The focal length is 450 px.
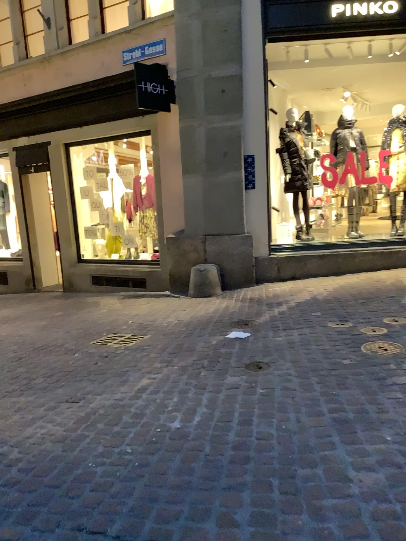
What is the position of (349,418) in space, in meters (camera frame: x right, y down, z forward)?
(0.75, 0.79, 2.29)

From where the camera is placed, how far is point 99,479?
1955mm

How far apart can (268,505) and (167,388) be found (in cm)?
134

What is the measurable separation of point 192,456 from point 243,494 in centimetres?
37

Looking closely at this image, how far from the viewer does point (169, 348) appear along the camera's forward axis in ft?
12.5

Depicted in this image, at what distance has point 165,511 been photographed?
5.63 ft

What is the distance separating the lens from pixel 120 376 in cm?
327

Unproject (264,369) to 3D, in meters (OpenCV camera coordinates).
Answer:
(0.43, 0.73, 3.11)

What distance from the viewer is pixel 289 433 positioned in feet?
7.25

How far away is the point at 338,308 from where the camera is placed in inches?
175

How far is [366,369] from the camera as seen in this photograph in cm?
289

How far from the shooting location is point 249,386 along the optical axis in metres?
2.85

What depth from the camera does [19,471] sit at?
209 cm

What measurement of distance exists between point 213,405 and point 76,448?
31.3 inches

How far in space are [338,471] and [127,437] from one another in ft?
3.47

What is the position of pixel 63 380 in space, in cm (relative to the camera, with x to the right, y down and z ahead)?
(-102, 85, 329)
